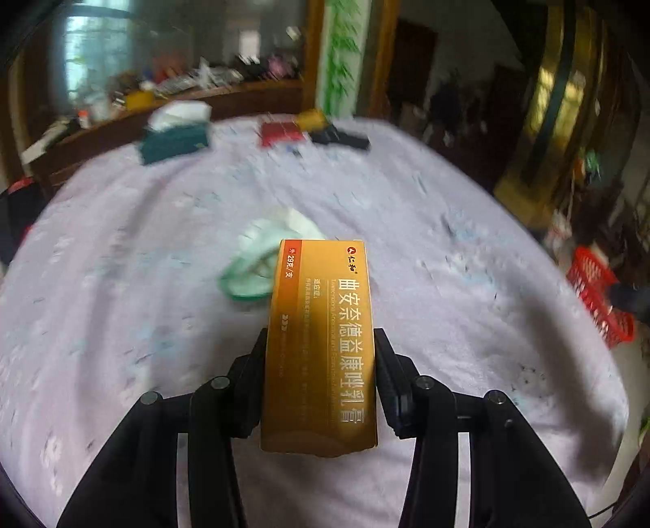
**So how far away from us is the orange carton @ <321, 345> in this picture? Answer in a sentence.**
Its depth is about 10.1 cm.

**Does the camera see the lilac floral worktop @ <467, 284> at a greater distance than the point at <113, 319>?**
yes

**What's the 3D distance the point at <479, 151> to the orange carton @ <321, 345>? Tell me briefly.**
Close to 317.8 cm.

